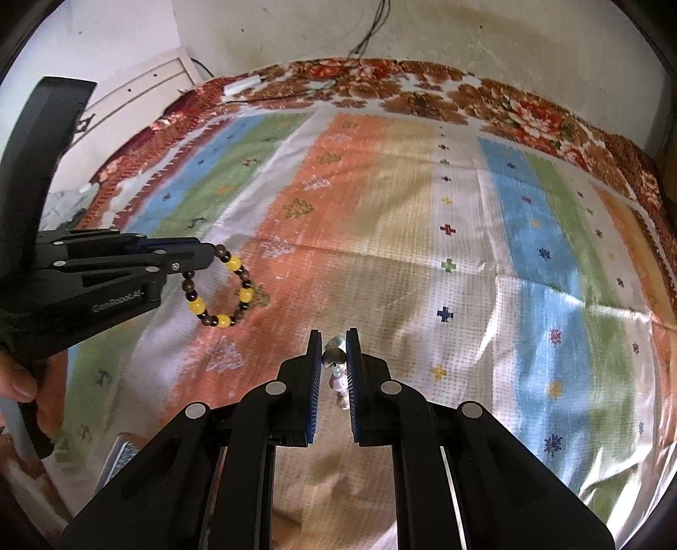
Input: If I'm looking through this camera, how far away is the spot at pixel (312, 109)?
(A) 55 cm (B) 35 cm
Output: (A)
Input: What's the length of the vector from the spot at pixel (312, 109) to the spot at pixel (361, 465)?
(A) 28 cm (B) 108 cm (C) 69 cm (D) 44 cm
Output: (C)
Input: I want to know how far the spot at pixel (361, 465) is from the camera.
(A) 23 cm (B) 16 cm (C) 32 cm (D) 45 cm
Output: (B)
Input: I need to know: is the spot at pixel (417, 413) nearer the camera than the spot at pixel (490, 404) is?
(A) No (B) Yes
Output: (B)
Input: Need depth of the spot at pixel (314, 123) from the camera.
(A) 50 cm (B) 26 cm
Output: (A)
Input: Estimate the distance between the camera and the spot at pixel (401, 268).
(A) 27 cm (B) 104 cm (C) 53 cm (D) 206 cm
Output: (A)
